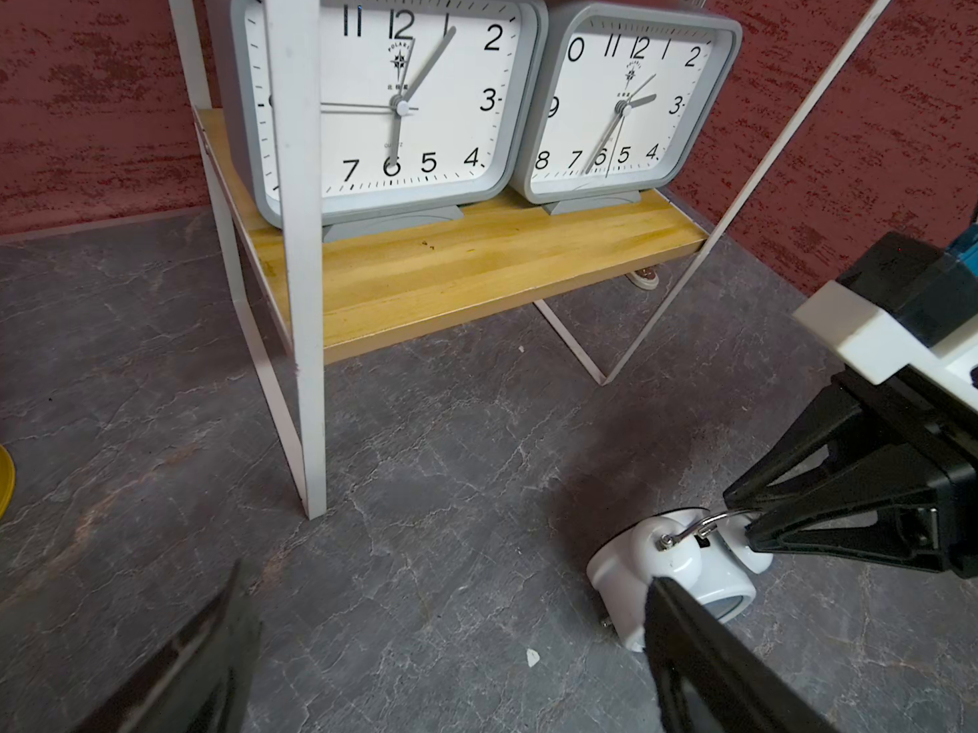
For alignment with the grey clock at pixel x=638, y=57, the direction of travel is right.
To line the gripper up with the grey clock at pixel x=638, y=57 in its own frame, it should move 10.9 centimetres right and 11.1 centimetres up.
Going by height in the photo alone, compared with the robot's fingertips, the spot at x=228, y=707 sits lower.
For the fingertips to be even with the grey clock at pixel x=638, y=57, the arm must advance 23.8 centimetres.
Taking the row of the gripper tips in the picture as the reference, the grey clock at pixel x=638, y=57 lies above it.
